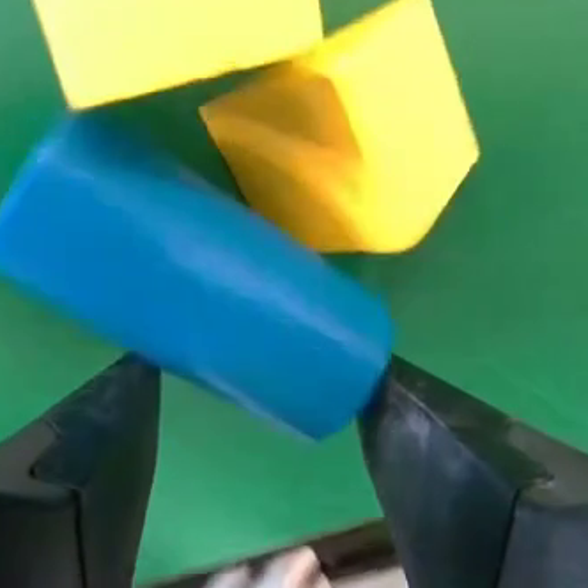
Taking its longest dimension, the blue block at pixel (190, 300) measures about 6.0 cm.
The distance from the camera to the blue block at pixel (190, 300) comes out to 8.1 cm.
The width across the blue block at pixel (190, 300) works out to 2.7 cm.
